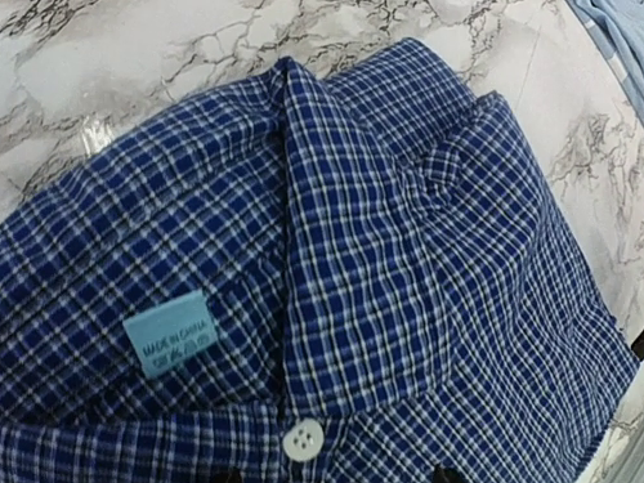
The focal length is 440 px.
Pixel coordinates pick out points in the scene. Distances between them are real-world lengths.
As the crow flies, point (340, 465) to point (594, 34) is 35.6cm.
The picture puts point (340, 465) at a depth of 11.4cm.
The camera sees point (544, 119) at a depth of 23.2cm.
By my estimate, point (594, 34) is 27.6cm from the camera.
Relative to the camera, point (533, 67) sits at a depth of 23.7cm.
The camera is separated from point (16, 71) by 12.6cm.
The z-distance from the camera to point (383, 290) is 11.9cm.
From the lens, point (34, 231) is about 9.3cm away.
